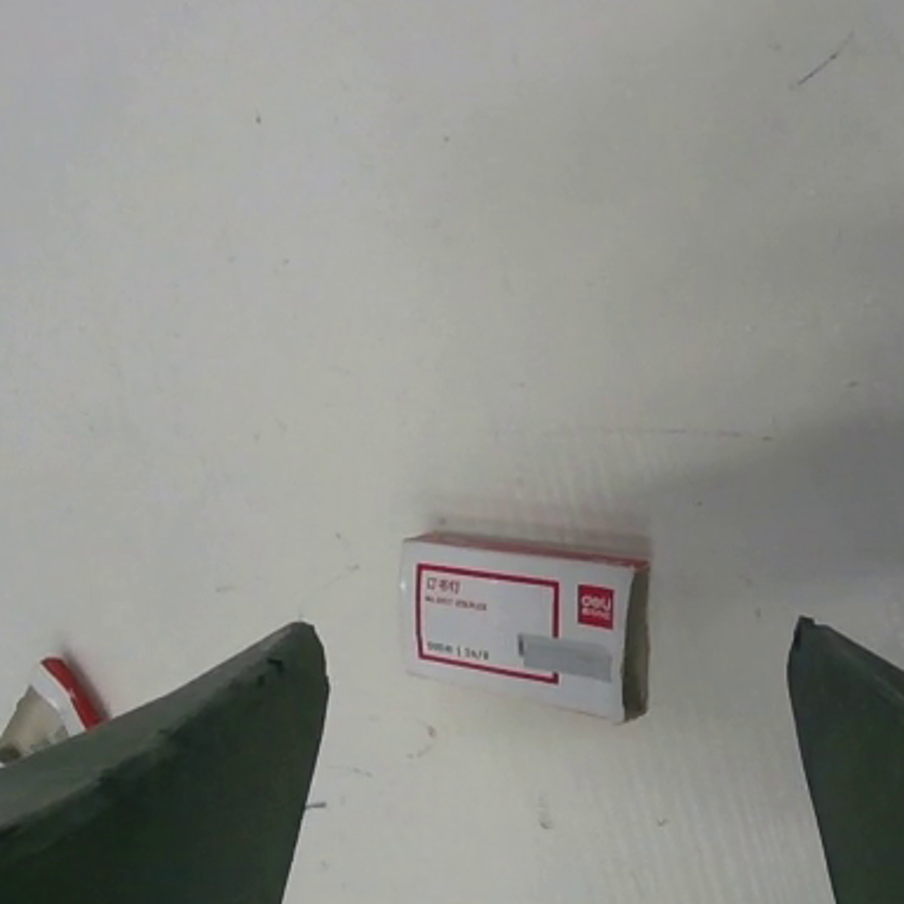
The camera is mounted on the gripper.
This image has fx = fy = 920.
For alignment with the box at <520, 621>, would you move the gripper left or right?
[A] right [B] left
[B]
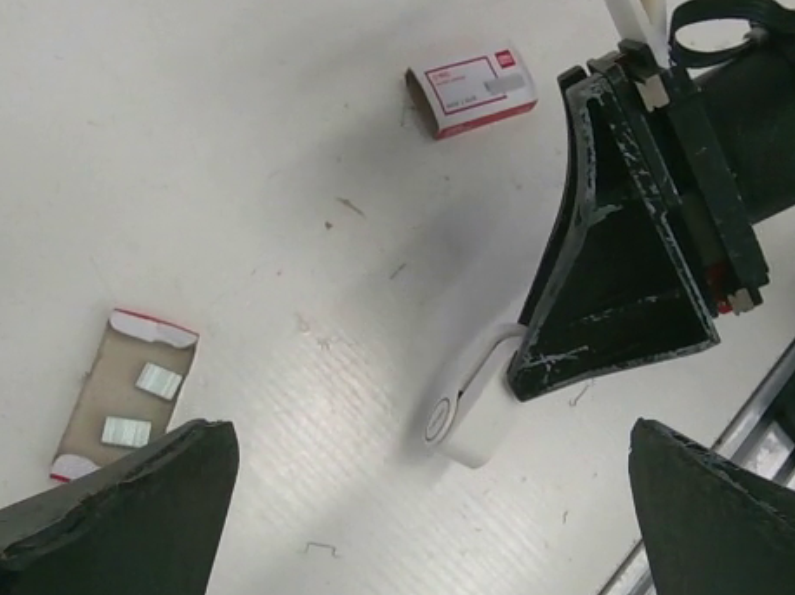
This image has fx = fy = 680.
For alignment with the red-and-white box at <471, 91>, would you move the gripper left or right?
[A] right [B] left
[A]
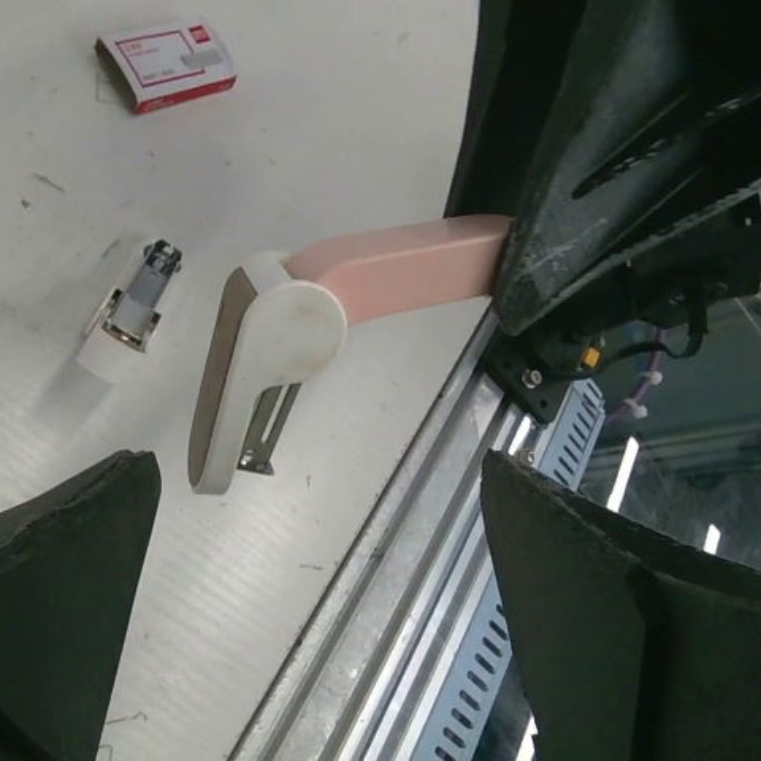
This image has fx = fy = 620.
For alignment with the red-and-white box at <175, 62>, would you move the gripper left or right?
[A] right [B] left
[B]
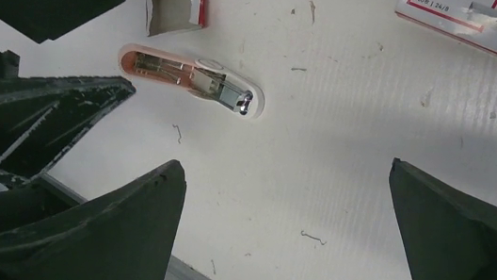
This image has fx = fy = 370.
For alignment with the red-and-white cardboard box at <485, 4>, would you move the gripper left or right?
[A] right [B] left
[A]
